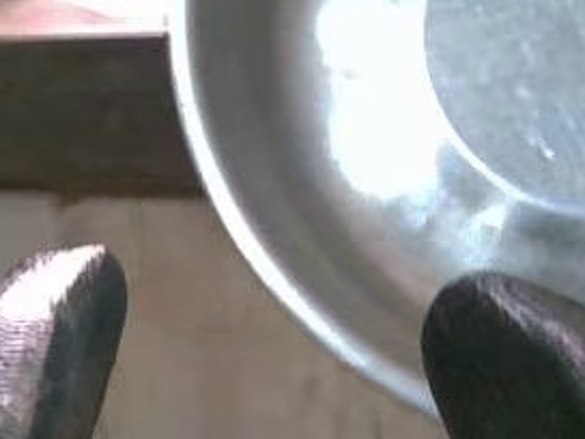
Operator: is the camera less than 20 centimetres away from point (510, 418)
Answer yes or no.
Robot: yes
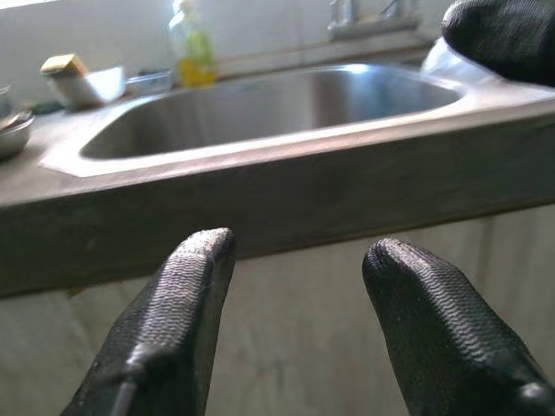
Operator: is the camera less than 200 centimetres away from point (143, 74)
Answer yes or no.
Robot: yes
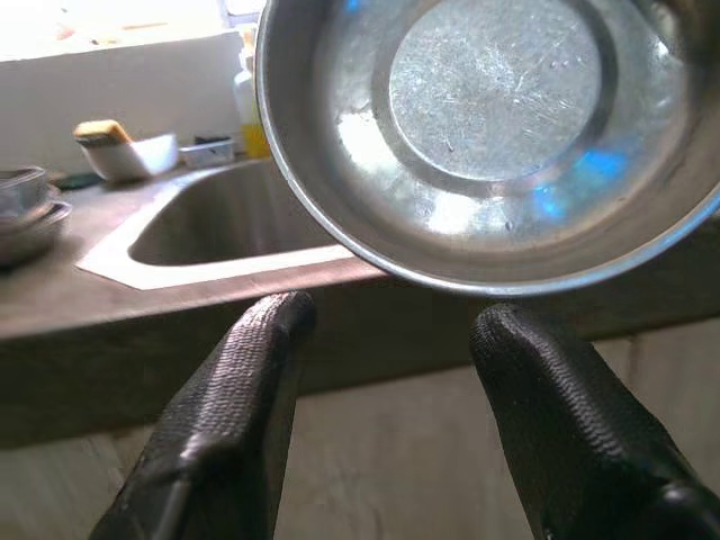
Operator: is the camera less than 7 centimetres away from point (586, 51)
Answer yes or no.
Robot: no
